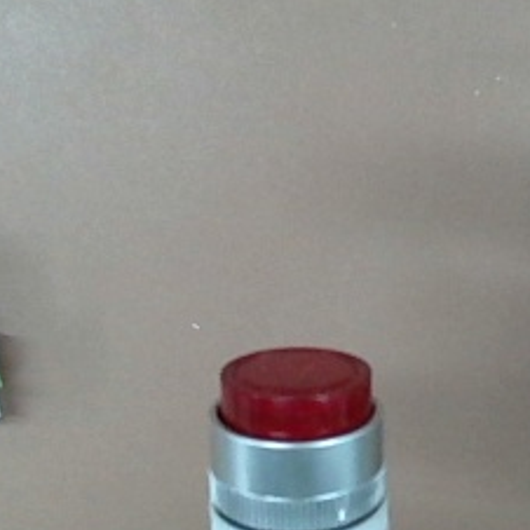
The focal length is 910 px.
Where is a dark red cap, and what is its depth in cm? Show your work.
Position in the image: (280, 392)
Opposite edges: (221, 393), (371, 393)
Apparent span = 371 − 221 = 150 px
True span ≈ 2.2 cm
Depth = focal length × true span ÷ apparent span = 910 × 2.2 ÷ 150 = 13.3 cm
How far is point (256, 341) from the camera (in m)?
0.36
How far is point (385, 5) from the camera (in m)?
0.33
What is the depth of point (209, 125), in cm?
33.8
